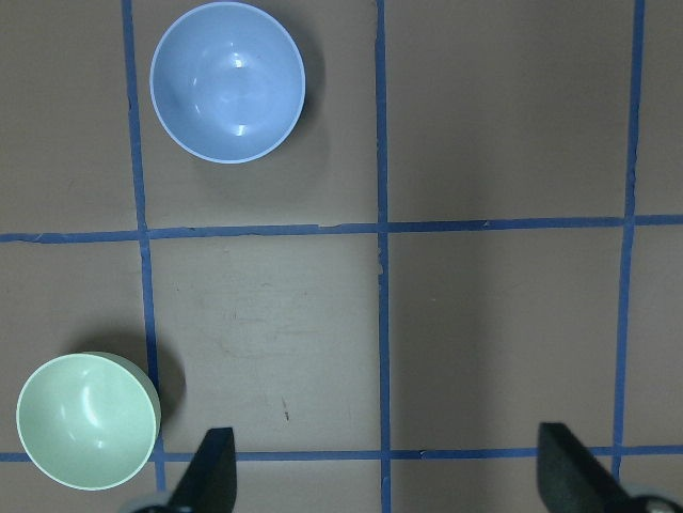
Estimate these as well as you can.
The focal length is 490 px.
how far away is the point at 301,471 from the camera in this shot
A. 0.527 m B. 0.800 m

A

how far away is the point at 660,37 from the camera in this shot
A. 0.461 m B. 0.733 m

A

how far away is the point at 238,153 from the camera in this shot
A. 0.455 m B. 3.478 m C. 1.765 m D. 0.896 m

A

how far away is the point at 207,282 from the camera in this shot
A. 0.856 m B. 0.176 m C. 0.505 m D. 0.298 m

C

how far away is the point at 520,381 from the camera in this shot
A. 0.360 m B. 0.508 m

B

